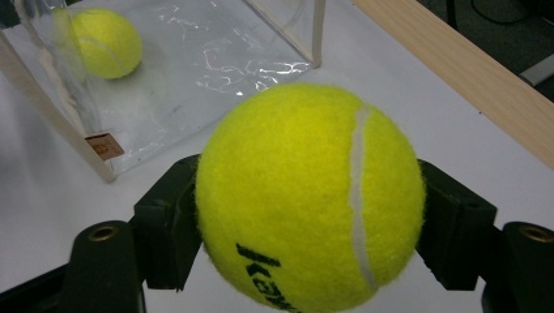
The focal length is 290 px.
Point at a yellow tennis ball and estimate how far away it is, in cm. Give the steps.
Position in the image: (106, 34)
Edge pixels: (79, 51), (136, 32)
Size in pixels = √((136 − 79)² + (51 − 32)²) = 60 px
Actual size ≈ 5.6 cm
Distance from the camera = focal length × actual size ÷ size in pixels = 290 × 5.6 ÷ 60 = 27.1 cm
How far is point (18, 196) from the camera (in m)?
0.256
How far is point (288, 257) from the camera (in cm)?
6.0
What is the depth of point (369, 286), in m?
0.064
